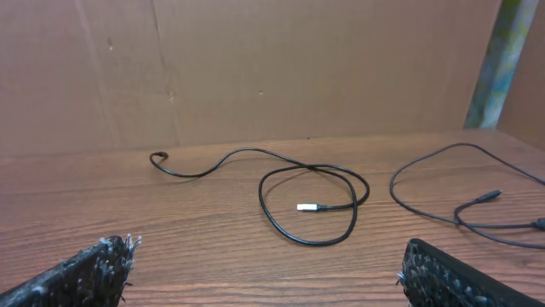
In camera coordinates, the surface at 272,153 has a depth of 57.2 cm.
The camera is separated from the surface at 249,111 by 61.2 cm.
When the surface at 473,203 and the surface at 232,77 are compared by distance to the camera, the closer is the surface at 473,203.
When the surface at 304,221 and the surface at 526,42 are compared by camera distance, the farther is the surface at 526,42.
